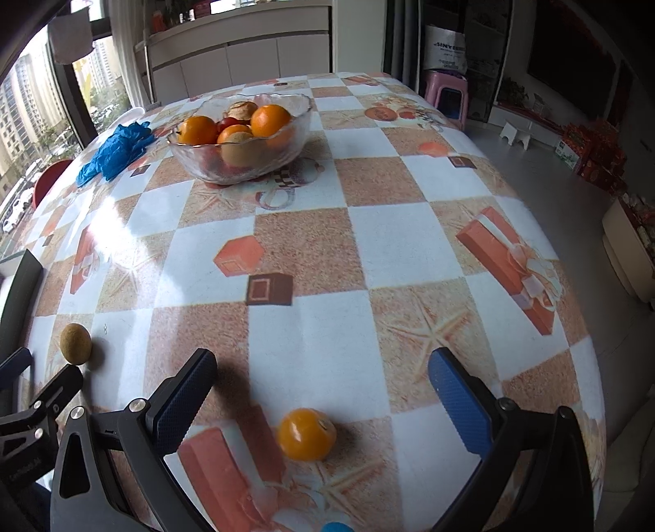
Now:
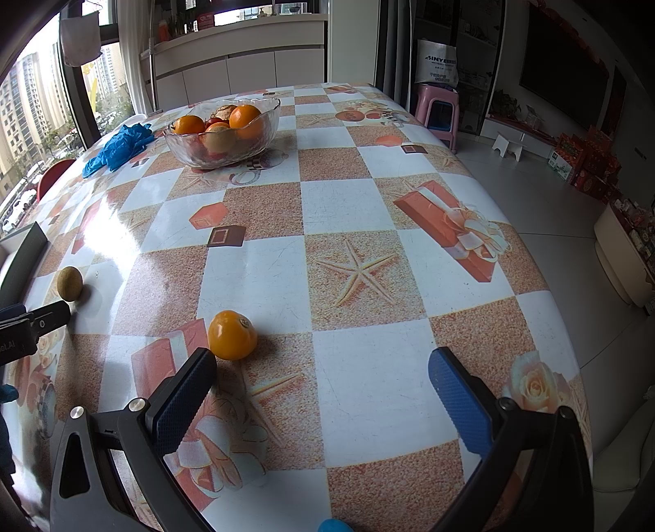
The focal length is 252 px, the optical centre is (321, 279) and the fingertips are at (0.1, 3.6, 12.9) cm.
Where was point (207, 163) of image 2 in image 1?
[225, 178]
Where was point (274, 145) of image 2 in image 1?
[304, 152]
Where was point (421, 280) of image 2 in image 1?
[493, 340]
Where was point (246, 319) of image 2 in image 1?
[324, 417]
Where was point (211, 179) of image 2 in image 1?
[232, 198]
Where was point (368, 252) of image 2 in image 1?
[440, 311]
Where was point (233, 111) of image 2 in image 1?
[255, 113]
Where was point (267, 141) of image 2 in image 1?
[298, 149]
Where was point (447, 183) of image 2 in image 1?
[504, 211]
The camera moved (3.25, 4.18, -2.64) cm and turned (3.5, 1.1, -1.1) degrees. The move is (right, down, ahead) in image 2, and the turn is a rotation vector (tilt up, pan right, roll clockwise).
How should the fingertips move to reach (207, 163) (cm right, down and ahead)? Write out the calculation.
In image 1: (225, 178)
Lens distortion: too large to triangulate
Depth by eye ~ 20.0 cm
Right of the camera ~ -10.7 cm
Down from the camera ~ -10.9 cm
Offset = (right, down, depth) - fingertips = (-10.7, -10.9, 20.0) - (0.1, 3.6, 12.9) = (-10.8, -14.5, 7.1) cm
Would closing now pinch that exact spot? no
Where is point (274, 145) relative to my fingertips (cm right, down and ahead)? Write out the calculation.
In image 1: (304, 152)
Lens distortion: too large to triangulate
Depth by eye ~ 24.4 cm
Right of the camera ~ -5.1 cm
Down from the camera ~ -14.7 cm
Offset = (right, down, depth) - fingertips = (-5.1, -14.7, 24.4) - (0.1, 3.6, 12.9) = (-5.2, -18.3, 11.5) cm
Would closing now pinch that exact spot? no
